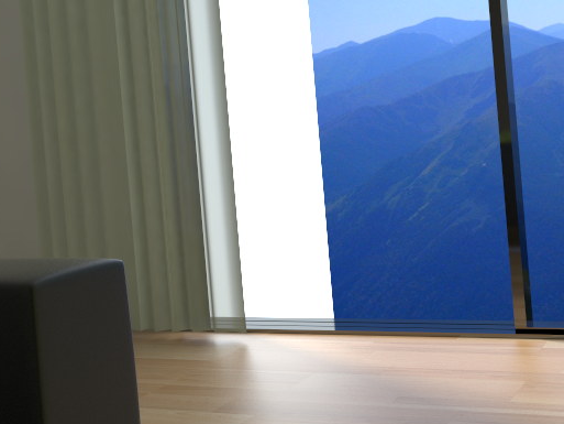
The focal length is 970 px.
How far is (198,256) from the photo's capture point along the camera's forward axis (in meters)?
3.97

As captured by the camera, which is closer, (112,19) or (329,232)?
(112,19)

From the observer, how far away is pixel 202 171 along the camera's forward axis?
387 cm

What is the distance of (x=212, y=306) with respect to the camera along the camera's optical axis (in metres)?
3.93

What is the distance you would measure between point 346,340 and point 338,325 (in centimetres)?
22

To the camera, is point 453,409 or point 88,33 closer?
point 453,409

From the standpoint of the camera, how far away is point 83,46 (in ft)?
13.5

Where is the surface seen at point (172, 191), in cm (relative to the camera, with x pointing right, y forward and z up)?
(-45, 399, 9)

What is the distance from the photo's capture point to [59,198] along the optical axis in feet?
13.9

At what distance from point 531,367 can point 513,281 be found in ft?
1.61

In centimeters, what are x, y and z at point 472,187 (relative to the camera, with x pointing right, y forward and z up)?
(188, 964, 24)

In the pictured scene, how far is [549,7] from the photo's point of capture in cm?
926

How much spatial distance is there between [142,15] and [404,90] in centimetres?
596

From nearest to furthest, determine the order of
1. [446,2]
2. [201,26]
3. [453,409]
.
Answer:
[453,409] → [201,26] → [446,2]

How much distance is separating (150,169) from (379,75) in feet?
19.5

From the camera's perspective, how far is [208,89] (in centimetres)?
385

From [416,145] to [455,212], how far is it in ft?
2.50

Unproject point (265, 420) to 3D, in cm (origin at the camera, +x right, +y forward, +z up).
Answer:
(-5, 281, -58)

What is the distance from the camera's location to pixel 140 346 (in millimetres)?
3937

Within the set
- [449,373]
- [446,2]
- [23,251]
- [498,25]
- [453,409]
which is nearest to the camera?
[453,409]

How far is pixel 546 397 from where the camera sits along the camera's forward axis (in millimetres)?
2809

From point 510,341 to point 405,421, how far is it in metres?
0.93

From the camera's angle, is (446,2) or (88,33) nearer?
(88,33)
